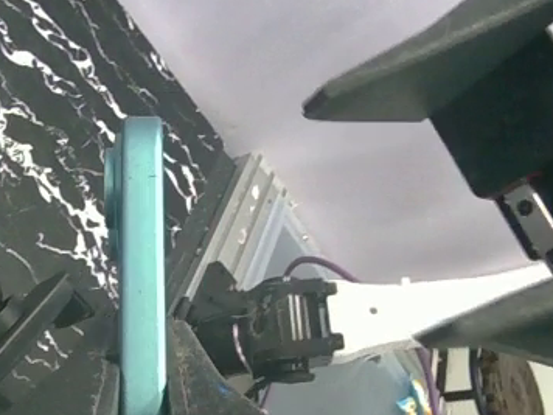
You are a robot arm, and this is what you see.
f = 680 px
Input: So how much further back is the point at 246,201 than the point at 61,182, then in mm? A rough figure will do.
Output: 226
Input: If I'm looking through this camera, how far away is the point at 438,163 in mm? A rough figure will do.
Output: 807
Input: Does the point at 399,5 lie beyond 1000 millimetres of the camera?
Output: no
